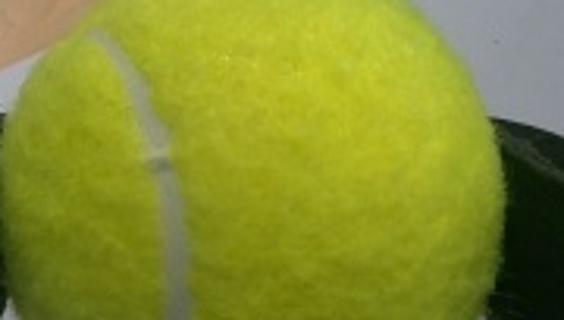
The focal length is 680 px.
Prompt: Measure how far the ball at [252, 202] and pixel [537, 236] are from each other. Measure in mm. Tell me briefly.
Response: The ball at [252, 202] and pixel [537, 236] are 50mm apart.

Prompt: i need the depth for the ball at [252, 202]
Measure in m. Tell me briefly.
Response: The distance between the lens and the ball at [252, 202] is 0.060m.

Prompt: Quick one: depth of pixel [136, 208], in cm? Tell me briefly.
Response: Pixel [136, 208] sits 6.1cm from the camera.

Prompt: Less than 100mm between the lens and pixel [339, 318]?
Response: Yes.

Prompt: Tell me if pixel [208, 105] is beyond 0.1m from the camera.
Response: No.

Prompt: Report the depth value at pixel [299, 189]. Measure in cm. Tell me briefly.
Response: Along the camera's viewing axis, pixel [299, 189] is 6.0cm out.

